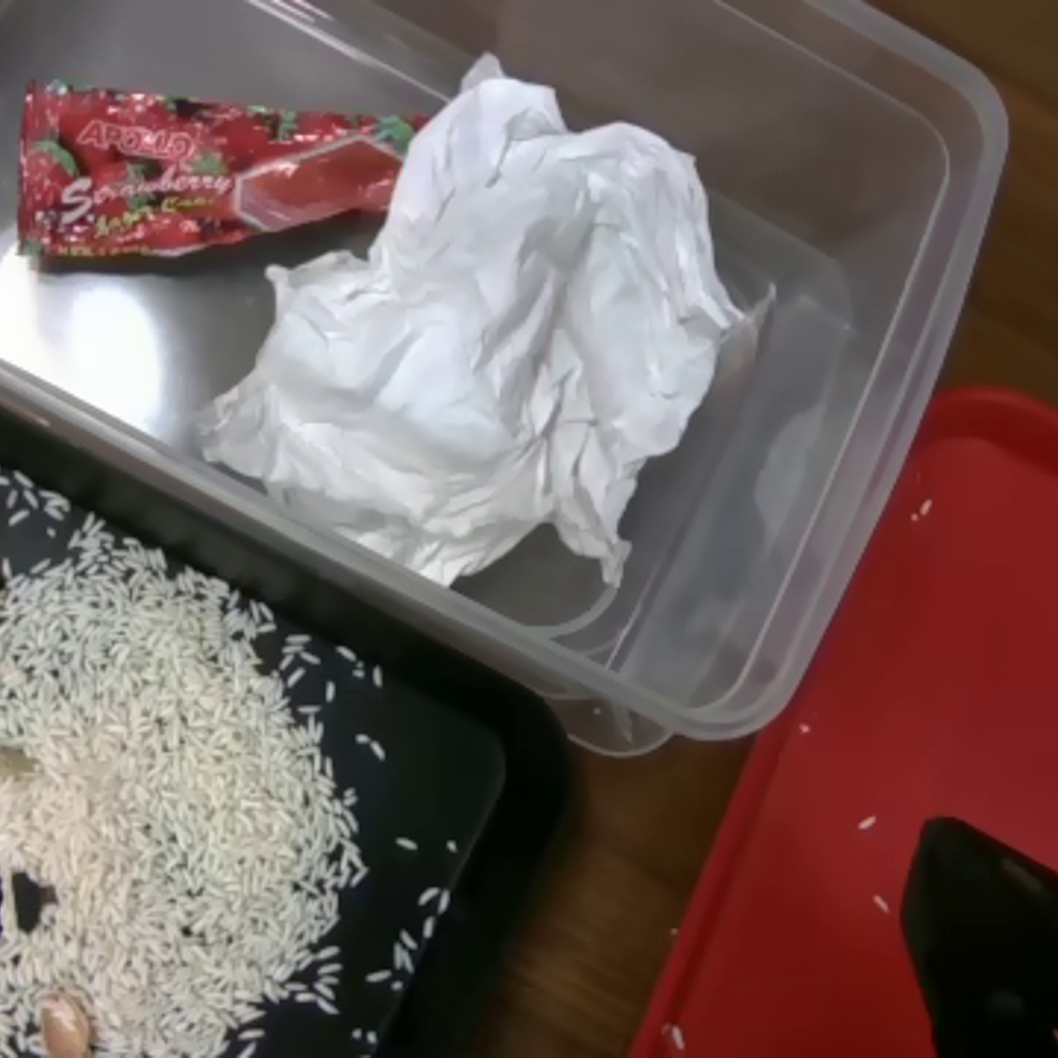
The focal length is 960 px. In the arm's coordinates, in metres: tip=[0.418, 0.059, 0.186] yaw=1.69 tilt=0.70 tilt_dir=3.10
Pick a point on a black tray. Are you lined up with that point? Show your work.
Black tray: pixel (495, 794)
Going straight down, the gripper lands at: (360, 793)
Gap right in the image ≈ 0.040 m
Gap up in the image ≈ -0.001 m
Image right, in the arm's axes = (cos(yaw), sin(yaw)) = (cos(1.69), sin(1.69)) = (-0.119, 0.993)
Image up, in the arm's axes = (-sin(yaw), cos(yaw)) = (-0.993, -0.119)
Move = gap right * image right + gap up * image up = 0.040 * (-0.119, 0.993) + (-0.001) * (-0.993, -0.119) = (-0.004, 0.040) m
New position = tip + move = (0.418, 0.059) + (-0.004, 0.040) = (0.414, 0.099) m
Length of the move = sqrt((-0.004)^2 + 0.040^2) = 0.040 m
Lined up (within 0.02 m)? 0.040 >= 0.02, so no
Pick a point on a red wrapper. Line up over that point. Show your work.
Red wrapper: pixel (201, 171)
Going straight down, the gripper lands at: (360, 793)
Gap right in the image ≈ -0.057 m
Gap up in the image ≈ 0.191 m
Image right, in the arm's axes = (cos(yaw), sin(yaw)) = (cos(1.69), sin(1.69)) = (-0.119, 0.993)
Image up, in the arm's axes = (-sin(yaw), cos(yaw)) = (-0.993, -0.119)
Move = gap right * image right + gap up * image up = -0.057 * (-0.119, 0.993) + 0.191 * (-0.993, -0.119) = (-0.183, -0.079) m
New position = tip + move = (0.418, 0.059) + (-0.183, -0.079) = (0.235, -0.020) m
Length of the move = sqrt((-0.183)^2 + (-0.079)^2) = 0.199 m
Already lined up (within 0.02 m)? 0.199 >= 0.02, so no
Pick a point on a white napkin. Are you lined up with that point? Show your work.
White napkin: pixel (480, 324)
Going straight down, the gripper lands at: (360, 793)
Gap right in the image ≈ 0.027 m
Gap up in the image ≈ 0.128 m
Image right, in the arm's axes = (cos(yaw), sin(yaw)) = (cos(1.69), sin(1.69)) = (-0.119, 0.993)
Image up, in the arm's axes = (-sin(yaw), cos(yaw)) = (-0.993, -0.119)
Move = gap right * image right + gap up * image up = 0.027 * (-0.119, 0.993) + 0.128 * (-0.993, -0.119) = (-0.130, 0.012) m
New position = tip + move = (0.418, 0.059) + (-0.130, 0.012) = (0.288, 0.071) m
Length of the move = sqrt((-0.130)^2 + 0.012^2) = 0.131 m
Lined up (within 0.02 m)? 0.131 >= 0.02, so no
